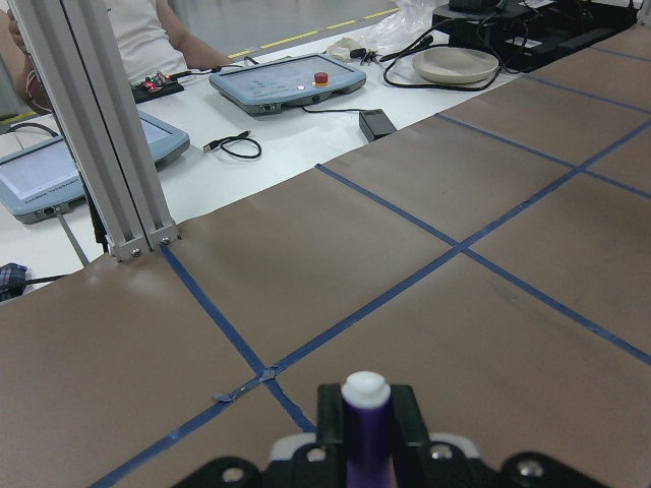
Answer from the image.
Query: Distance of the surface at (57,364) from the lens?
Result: 403 mm
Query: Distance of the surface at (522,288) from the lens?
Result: 447 mm
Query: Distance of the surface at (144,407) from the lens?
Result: 367 mm
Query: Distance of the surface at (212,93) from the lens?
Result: 1040 mm
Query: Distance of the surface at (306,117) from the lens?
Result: 923 mm
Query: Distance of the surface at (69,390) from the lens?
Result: 382 mm
